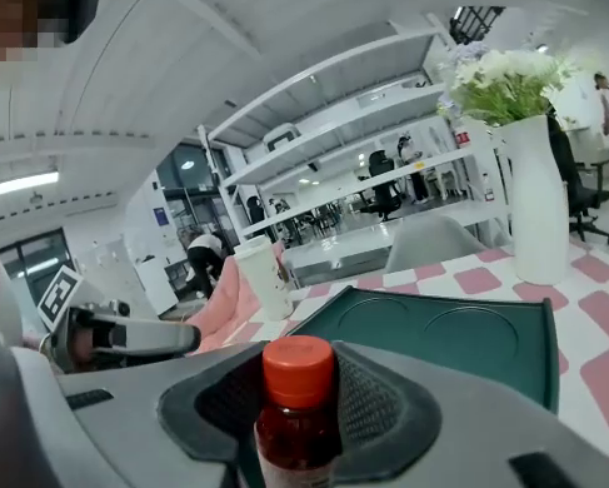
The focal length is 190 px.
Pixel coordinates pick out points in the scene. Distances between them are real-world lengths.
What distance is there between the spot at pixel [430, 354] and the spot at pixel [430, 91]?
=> 4.6 feet
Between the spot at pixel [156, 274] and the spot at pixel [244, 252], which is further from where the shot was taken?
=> the spot at pixel [156, 274]
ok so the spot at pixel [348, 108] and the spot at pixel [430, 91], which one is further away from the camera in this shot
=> the spot at pixel [348, 108]
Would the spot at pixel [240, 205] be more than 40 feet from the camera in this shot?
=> no
